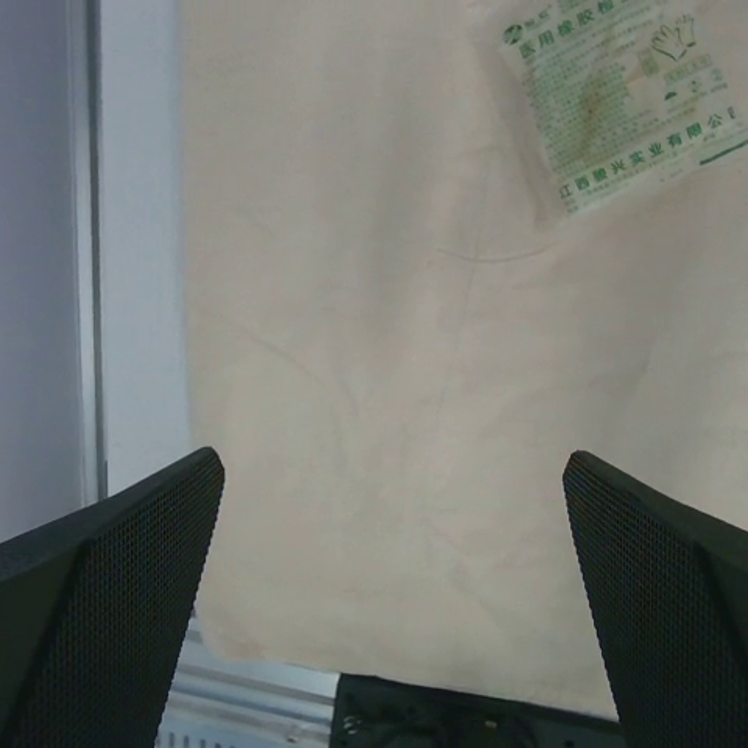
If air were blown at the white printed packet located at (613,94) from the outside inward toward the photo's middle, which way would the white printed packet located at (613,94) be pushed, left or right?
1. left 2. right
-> 1
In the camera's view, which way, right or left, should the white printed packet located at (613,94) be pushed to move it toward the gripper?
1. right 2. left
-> 2
